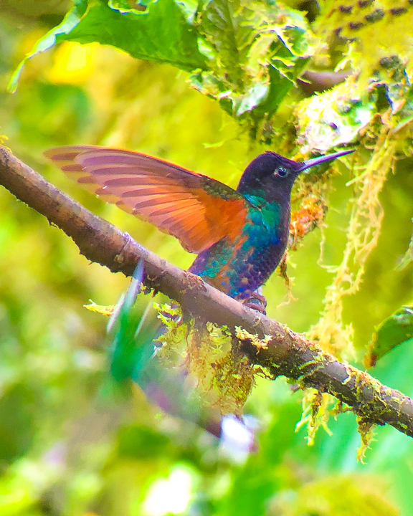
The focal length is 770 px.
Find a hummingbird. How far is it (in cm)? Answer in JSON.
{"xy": [201, 208], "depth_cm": 22.1}
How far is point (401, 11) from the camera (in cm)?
22.0
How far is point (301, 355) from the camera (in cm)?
19.6
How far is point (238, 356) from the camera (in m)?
0.204
